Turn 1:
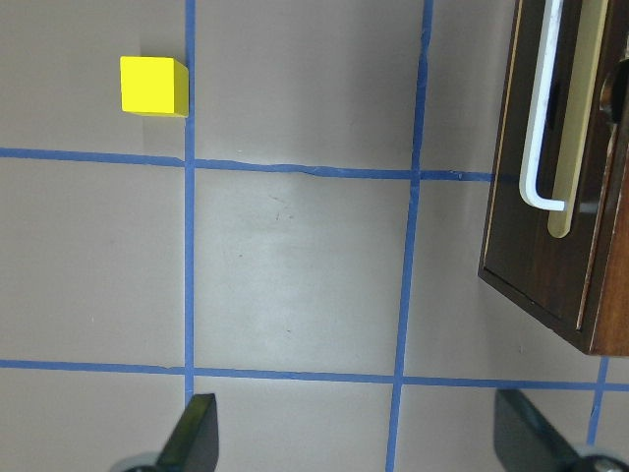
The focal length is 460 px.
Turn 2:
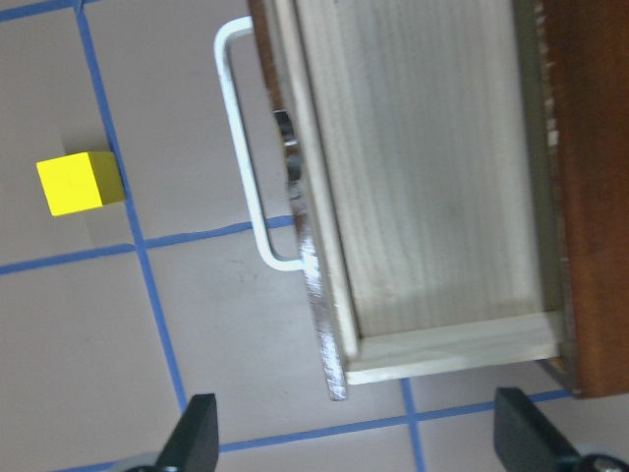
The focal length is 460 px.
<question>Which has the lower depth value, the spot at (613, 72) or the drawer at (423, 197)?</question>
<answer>spot at (613, 72)</answer>
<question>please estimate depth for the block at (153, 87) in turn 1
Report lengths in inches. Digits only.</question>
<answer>16.5</answer>
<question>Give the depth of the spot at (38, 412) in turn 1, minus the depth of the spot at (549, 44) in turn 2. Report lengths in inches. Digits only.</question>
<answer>11.7</answer>
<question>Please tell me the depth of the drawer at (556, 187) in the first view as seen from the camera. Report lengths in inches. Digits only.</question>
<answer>13.7</answer>
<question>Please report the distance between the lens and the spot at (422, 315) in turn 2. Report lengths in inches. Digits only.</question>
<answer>13.8</answer>
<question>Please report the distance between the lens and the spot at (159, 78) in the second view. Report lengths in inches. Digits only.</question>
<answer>17.1</answer>
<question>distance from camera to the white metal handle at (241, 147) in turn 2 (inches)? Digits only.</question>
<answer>17.3</answer>
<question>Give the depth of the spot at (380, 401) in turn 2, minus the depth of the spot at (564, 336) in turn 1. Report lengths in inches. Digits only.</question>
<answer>6.1</answer>
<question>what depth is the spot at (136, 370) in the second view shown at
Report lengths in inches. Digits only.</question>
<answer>19.2</answer>
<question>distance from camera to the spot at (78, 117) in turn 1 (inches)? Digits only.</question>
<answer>18.5</answer>
